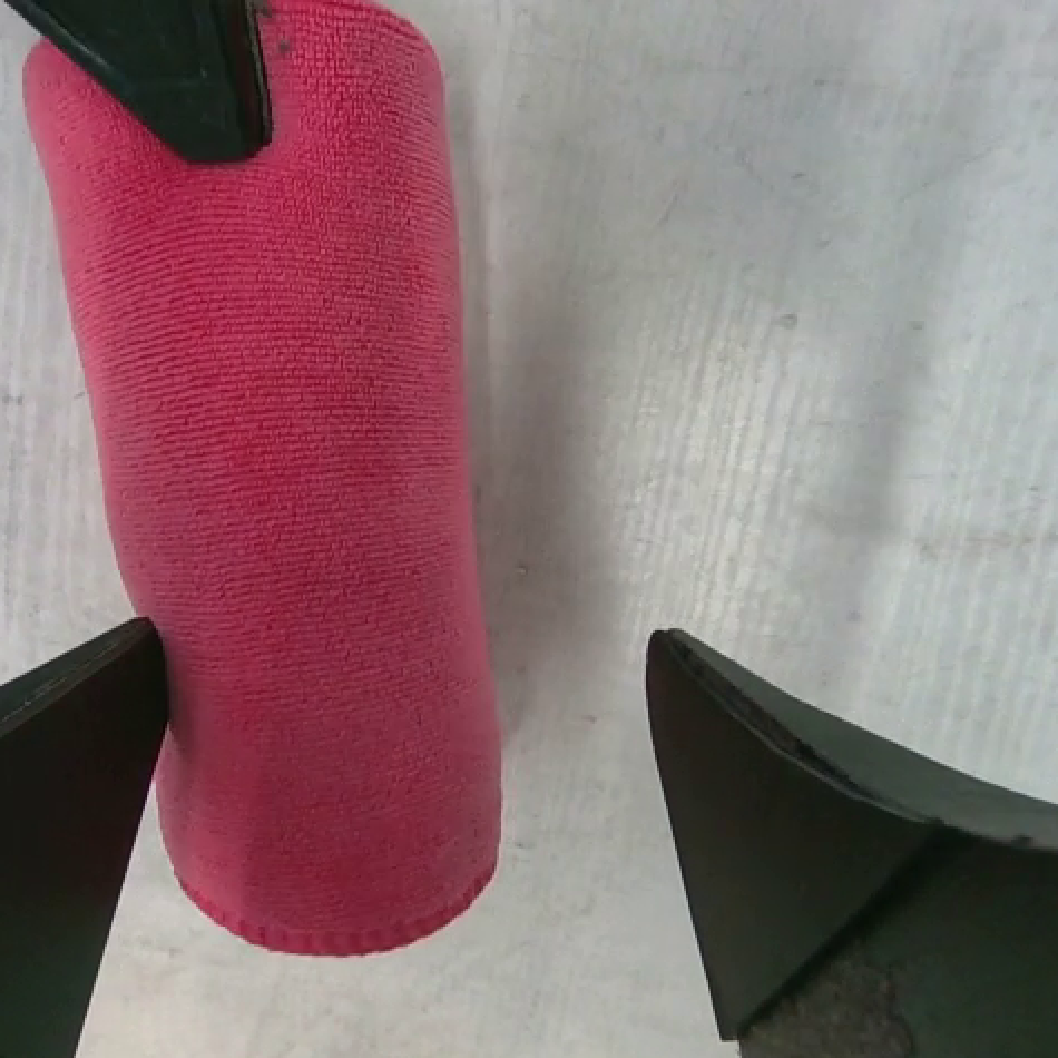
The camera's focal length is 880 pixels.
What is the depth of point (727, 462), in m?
0.19
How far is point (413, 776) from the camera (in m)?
0.14
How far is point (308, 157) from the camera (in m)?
0.13
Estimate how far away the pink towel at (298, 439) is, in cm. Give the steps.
Actual span ≈ 12.6 cm
Edges: (247, 163), (394, 944)
Span in the image = √((394 − 247)² + (944 − 163)²) = 795 px
Depth = focal length × actual span / span in the image = 880 × 12.6 / 795 = 13.9 cm
